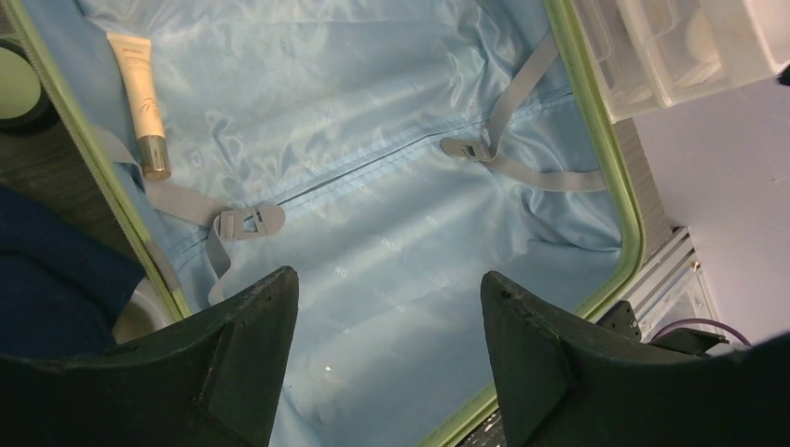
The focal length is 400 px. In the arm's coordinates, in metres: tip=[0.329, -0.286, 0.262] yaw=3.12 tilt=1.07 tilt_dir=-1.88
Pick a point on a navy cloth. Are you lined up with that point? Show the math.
Navy cloth: at (70, 281)
Where the gripper would land, going straight down: (268, 275)
Error right in the picture ≈ -0.121 m
Error up in the picture ≈ -0.005 m
Picture right, in the arm's axes = (cos(yaw), sin(yaw)) = (cos(3.12), sin(3.12)) = (-1.000, 0.022)
Picture up, in the arm's axes = (-sin(yaw), cos(yaw)) = (-0.022, -1.000)
Move = error right × picture right + error up × picture up = -0.121 × (-1.000, 0.022) + (-0.005) × (-0.022, -1.000) = (0.121, 0.002) m
New position = tip + move = (0.329, -0.286) + (0.121, 0.002) = (0.450, -0.284) m
Length of the move = √(0.121² + 0.002²) = 0.121 m
Lined up (within 0.02 m)? 0.121 ≥ 0.02, so no
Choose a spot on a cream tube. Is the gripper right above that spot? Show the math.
Cream tube: at (129, 47)
Where the gripper would land, going straight down: (268, 275)
Error right in the picture ≈ -0.117 m
Error up in the picture ≈ 0.177 m
Picture right, in the arm's axes = (cos(yaw), sin(yaw)) = (cos(3.12), sin(3.12)) = (-1.000, 0.022)
Picture up, in the arm's axes = (-sin(yaw), cos(yaw)) = (-0.022, -1.000)
Move = error right × picture right + error up × picture up = -0.117 × (-1.000, 0.022) + 0.177 × (-0.022, -1.000) = (0.113, -0.180) m
New position = tip + move = (0.329, -0.286) + (0.113, -0.180) = (0.442, -0.466) m
Length of the move = √(0.113² + (-0.180)²) = 0.213 m
Lined up (within 0.02 m)? 0.213 ≥ 0.02, so no
